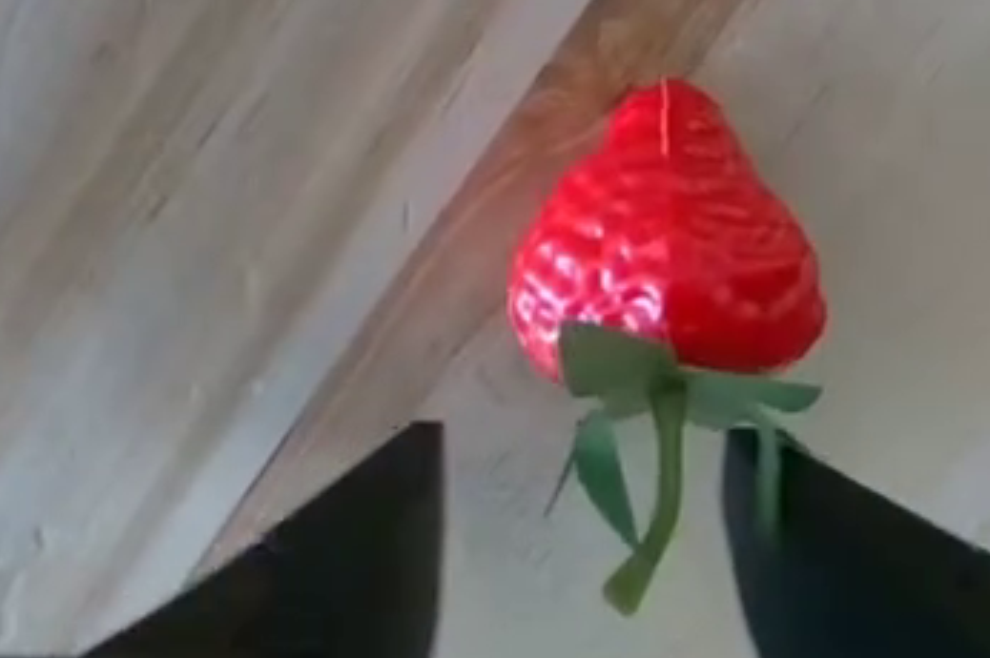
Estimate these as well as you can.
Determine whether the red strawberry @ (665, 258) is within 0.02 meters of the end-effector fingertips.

no

